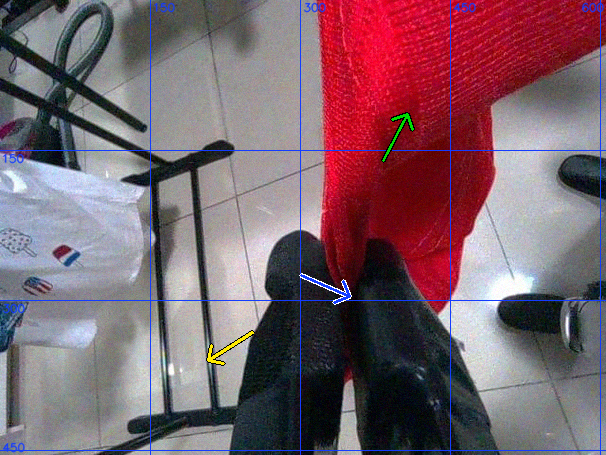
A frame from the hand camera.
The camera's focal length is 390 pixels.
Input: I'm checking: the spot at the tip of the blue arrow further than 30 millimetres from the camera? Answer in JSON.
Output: {"result": true}
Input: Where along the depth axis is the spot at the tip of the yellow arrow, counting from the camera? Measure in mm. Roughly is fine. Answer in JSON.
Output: {"result_mm": 867}
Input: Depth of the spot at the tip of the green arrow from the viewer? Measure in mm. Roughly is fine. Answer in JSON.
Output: {"result_mm": 61}
